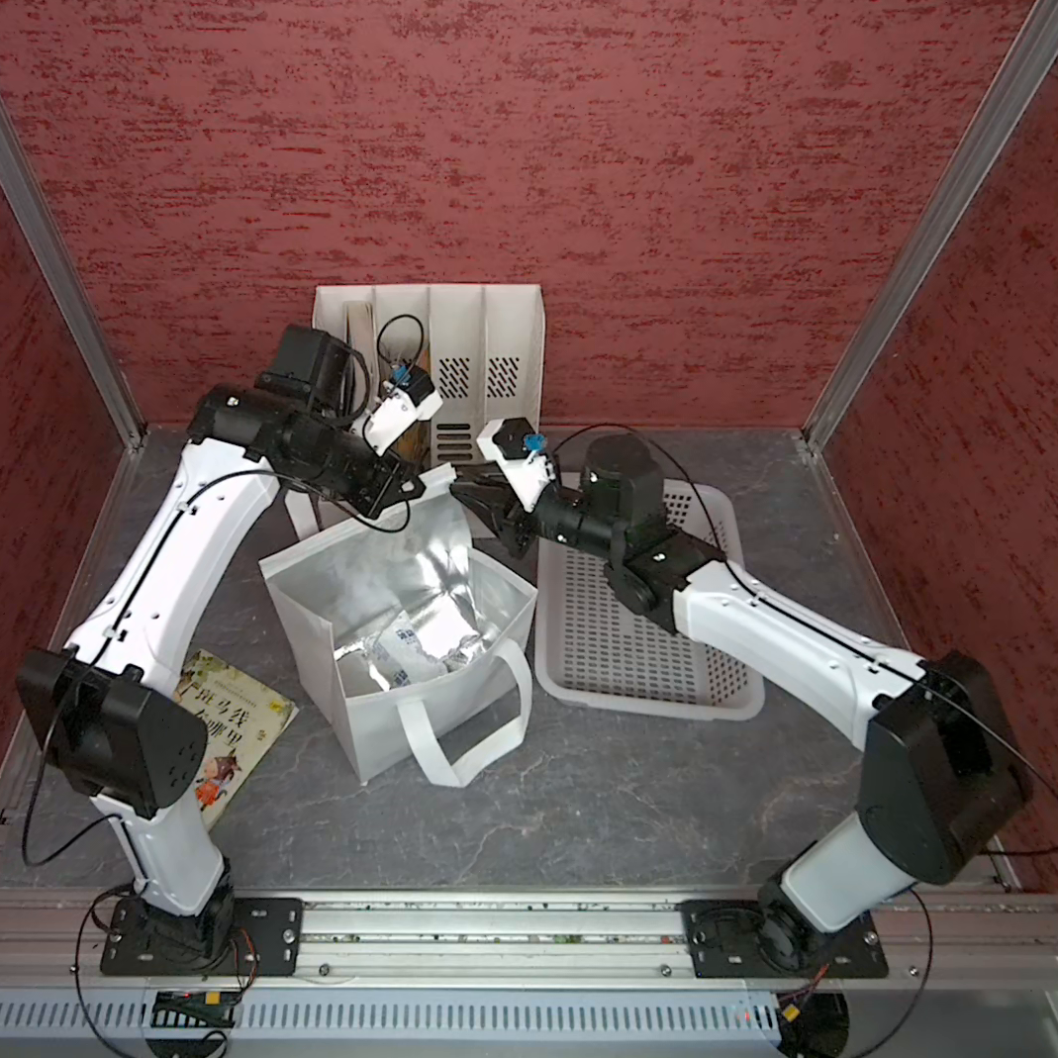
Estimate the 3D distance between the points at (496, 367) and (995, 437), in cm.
66.8
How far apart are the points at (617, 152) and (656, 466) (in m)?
0.491
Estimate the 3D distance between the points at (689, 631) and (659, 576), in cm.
5.2
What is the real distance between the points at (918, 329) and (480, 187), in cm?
65.8
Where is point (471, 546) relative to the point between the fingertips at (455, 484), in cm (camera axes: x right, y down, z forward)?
1.7, 6.7, -1.7
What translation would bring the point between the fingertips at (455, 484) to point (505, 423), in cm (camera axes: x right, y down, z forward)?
4.5, -5.6, -10.8
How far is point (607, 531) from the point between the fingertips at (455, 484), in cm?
18.4
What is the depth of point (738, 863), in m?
0.809
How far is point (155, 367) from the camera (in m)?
1.173
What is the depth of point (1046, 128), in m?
0.804
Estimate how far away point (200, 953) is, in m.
0.679
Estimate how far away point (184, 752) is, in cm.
49.7
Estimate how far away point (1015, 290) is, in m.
0.851
